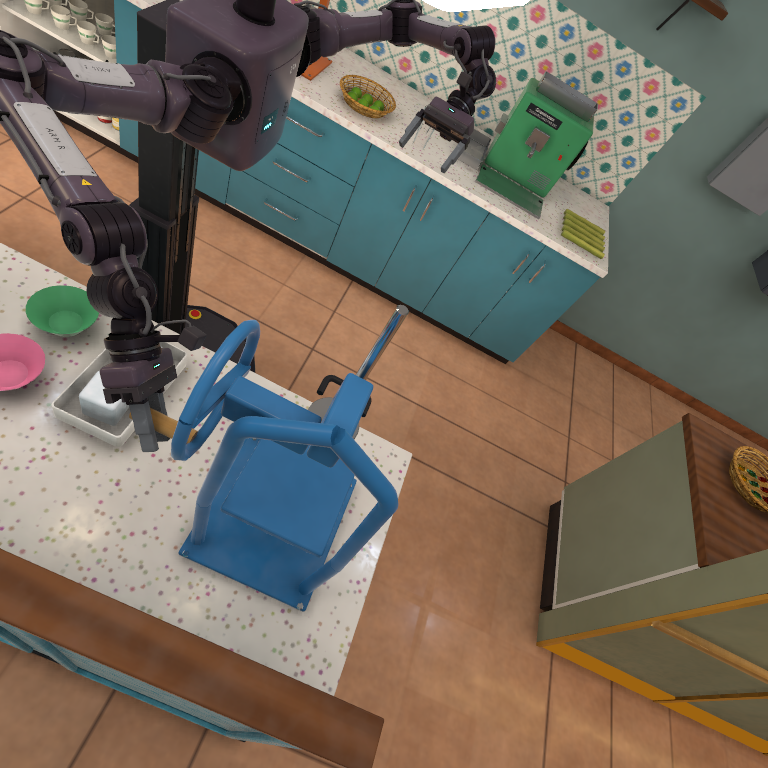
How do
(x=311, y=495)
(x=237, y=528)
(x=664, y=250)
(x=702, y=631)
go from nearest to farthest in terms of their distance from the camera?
(x=311, y=495) → (x=237, y=528) → (x=702, y=631) → (x=664, y=250)

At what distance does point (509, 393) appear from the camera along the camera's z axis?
283.3 cm

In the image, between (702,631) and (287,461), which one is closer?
(287,461)

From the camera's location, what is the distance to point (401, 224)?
7.887 feet

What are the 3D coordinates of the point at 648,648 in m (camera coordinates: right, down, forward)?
(0.957, 0.957, 1.794)

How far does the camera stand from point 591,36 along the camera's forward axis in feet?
7.06

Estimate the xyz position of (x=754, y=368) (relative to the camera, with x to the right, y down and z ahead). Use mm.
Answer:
(2304, -96, 3084)

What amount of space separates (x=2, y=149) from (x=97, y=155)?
40.5cm

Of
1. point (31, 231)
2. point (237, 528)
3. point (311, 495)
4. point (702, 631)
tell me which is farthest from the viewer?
point (31, 231)

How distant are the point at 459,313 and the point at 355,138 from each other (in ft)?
3.34

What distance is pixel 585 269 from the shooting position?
7.497 ft

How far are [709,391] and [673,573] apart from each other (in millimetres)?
2167

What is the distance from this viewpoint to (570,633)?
192.3cm

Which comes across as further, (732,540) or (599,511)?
(599,511)

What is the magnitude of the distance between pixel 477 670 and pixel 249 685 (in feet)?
5.07

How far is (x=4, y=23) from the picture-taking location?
2.32 m

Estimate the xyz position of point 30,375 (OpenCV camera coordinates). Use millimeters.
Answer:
(-740, -18, 1038)

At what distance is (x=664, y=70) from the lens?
7.092 ft

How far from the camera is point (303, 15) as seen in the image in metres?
1.04

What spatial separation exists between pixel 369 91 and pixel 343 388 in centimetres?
217.1

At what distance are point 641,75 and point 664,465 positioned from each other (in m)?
1.71

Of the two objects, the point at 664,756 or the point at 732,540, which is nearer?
the point at 732,540

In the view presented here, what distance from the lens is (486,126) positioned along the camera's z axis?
254.1 centimetres
